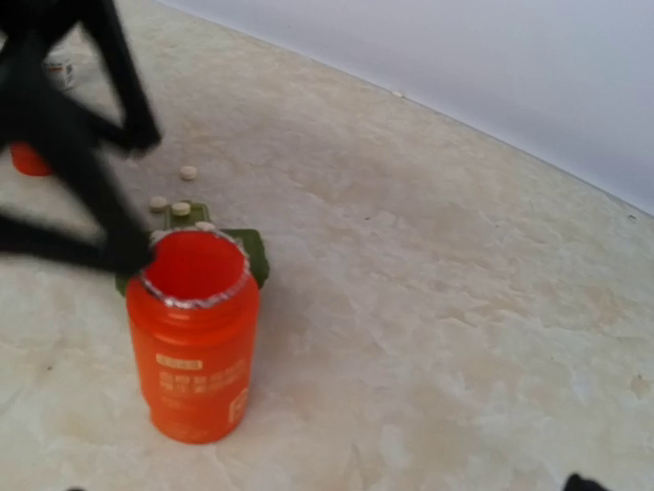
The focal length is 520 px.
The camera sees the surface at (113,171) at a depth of 38.4 cm.
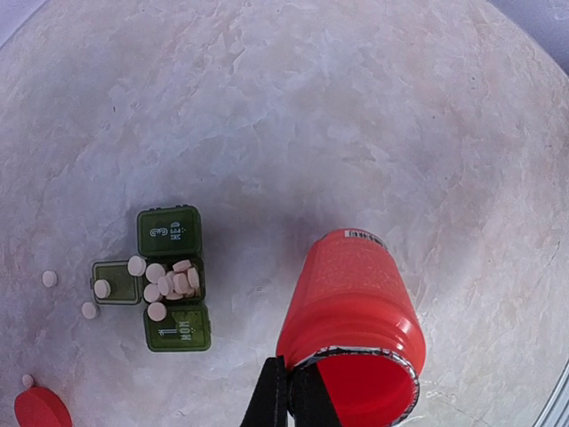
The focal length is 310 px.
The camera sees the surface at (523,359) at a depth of 20.6 cm.
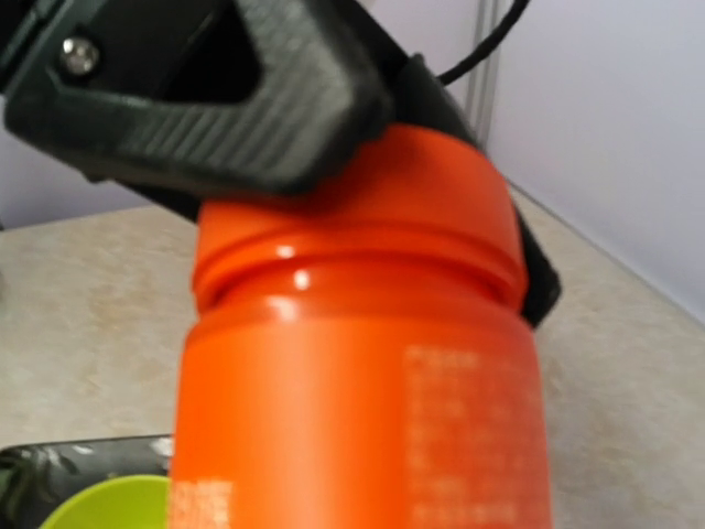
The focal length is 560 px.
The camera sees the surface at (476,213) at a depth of 6.8 cm.
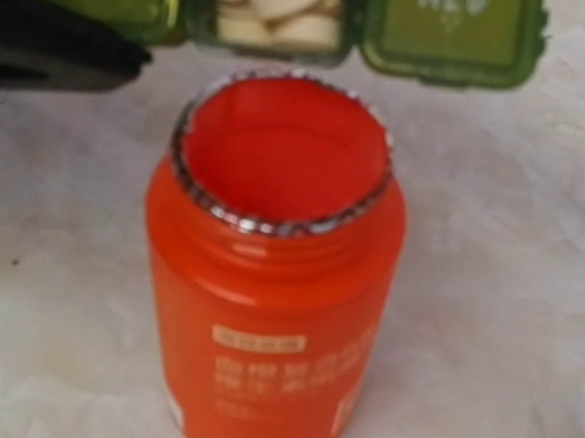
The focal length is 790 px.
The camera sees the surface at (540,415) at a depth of 22.7 cm.
